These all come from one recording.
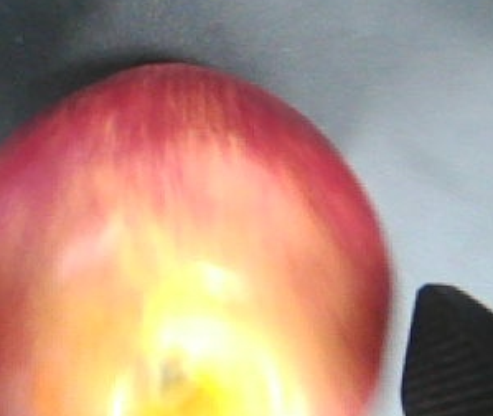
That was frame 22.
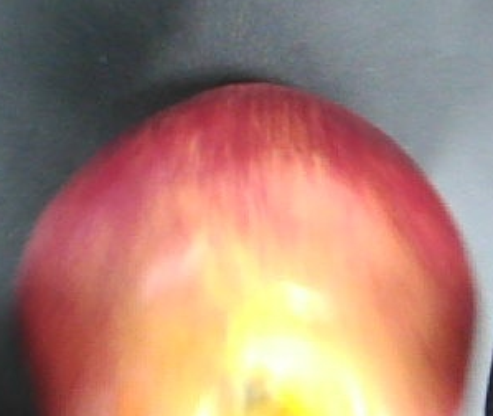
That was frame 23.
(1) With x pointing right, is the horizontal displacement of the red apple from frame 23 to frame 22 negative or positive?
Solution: Negative
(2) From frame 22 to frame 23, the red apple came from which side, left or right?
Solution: Left
